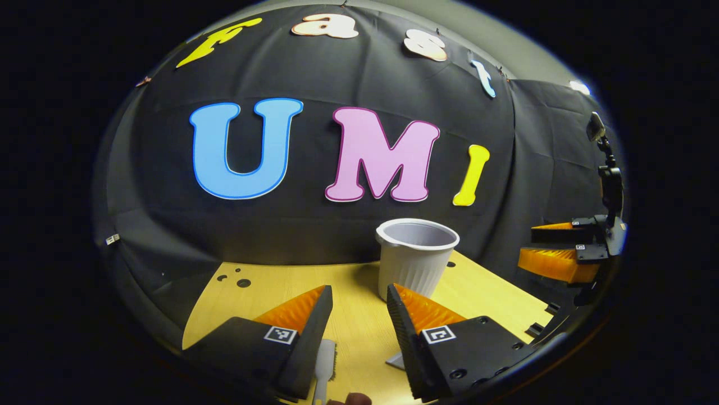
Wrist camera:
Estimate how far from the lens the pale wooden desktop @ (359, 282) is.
0.515 m
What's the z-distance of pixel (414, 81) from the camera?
0.339 m
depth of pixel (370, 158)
0.413 m
